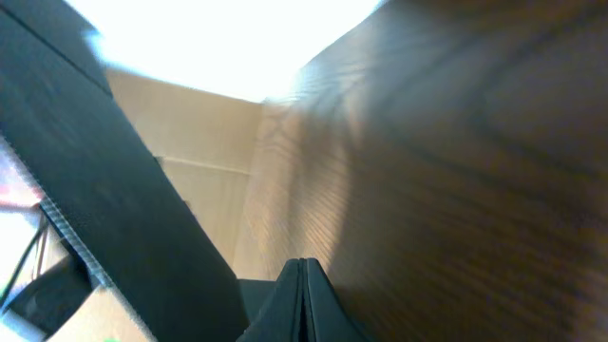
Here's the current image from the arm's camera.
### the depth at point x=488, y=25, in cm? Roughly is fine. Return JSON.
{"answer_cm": 15}

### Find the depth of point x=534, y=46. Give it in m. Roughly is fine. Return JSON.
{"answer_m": 0.12}

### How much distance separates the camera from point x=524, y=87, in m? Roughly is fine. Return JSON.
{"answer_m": 0.12}

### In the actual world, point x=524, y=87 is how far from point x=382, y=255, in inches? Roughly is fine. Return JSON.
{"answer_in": 5}

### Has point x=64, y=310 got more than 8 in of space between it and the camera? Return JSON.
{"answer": true}

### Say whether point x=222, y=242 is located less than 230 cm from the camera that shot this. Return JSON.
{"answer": true}

